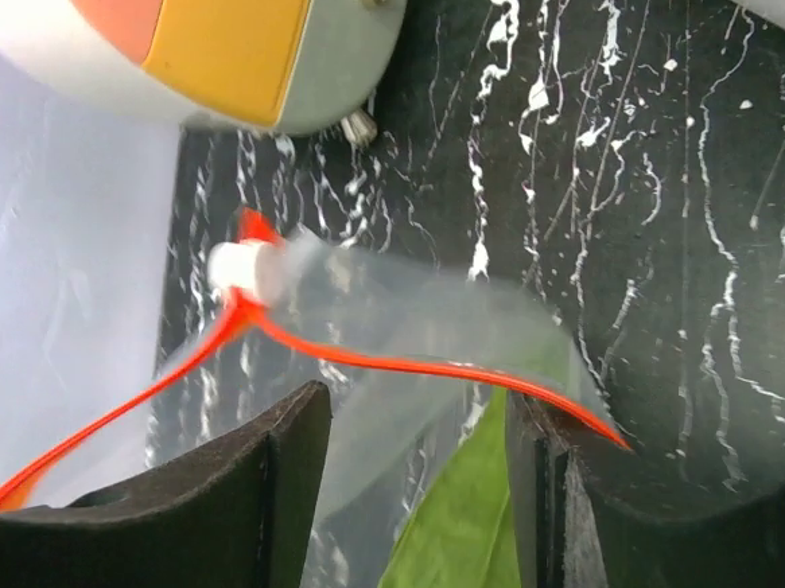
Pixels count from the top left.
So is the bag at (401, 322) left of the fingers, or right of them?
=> left
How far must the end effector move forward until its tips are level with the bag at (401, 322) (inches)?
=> 6.9
